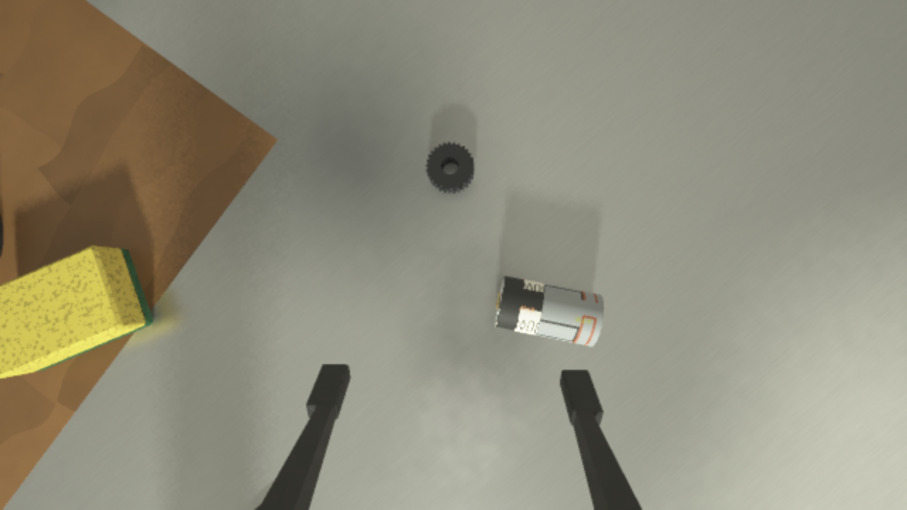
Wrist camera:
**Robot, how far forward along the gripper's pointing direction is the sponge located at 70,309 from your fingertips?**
Roughly 11.2 centimeters ahead of the tips.

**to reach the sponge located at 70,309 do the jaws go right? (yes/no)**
no

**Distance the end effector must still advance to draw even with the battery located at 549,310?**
Something like 10.0 centimeters.

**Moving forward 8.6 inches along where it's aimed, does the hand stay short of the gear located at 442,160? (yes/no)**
no

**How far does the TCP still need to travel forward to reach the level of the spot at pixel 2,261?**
Around 15.7 centimeters forward.

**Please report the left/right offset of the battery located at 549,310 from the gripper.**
Best guess: 5.4 centimeters right.

